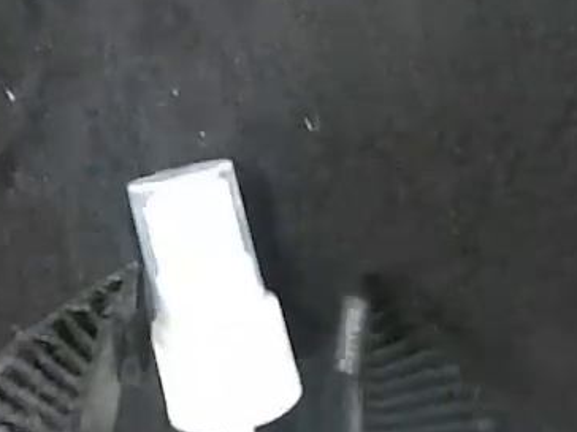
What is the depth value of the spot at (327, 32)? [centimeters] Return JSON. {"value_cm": 12.6}
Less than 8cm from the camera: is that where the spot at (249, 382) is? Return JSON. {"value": false}
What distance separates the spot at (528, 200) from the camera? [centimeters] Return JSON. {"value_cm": 13.3}
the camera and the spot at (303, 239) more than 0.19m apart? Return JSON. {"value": false}
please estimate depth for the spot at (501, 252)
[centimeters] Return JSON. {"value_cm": 13.5}
